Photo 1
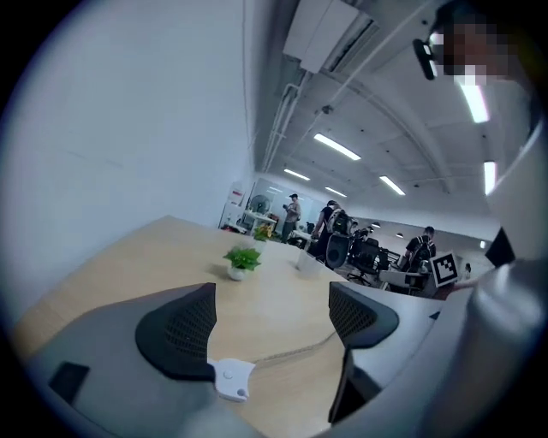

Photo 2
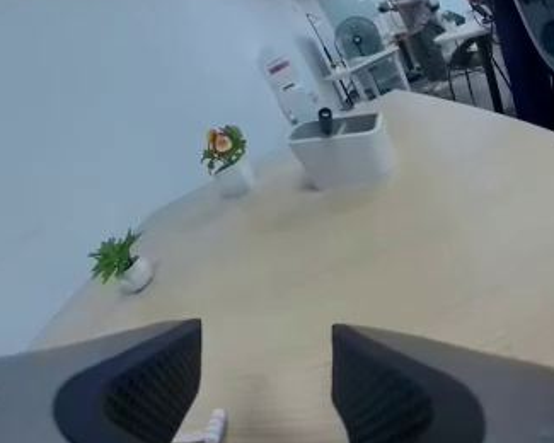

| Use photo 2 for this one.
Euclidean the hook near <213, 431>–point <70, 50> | 143 centimeters |
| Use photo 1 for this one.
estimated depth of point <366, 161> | 375 centimeters |
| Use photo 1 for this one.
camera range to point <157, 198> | 61 centimeters |
